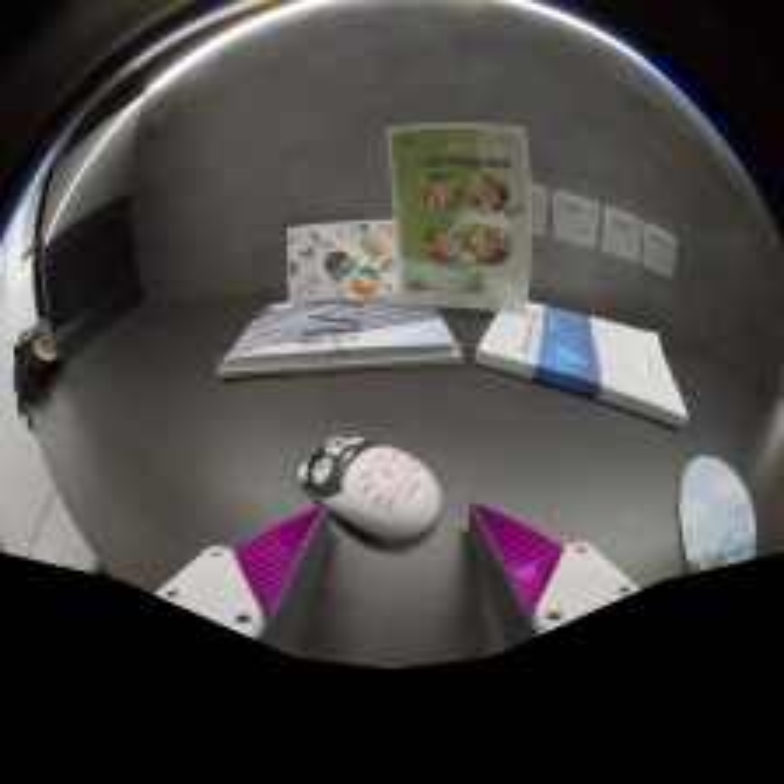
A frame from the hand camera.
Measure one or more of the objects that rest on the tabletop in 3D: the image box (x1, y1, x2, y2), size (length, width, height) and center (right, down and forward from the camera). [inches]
1. white computer mouse: [298, 438, 441, 539]; [3.9, 2.1, 1.5]; [-0.7, 2.6, 7.8] in

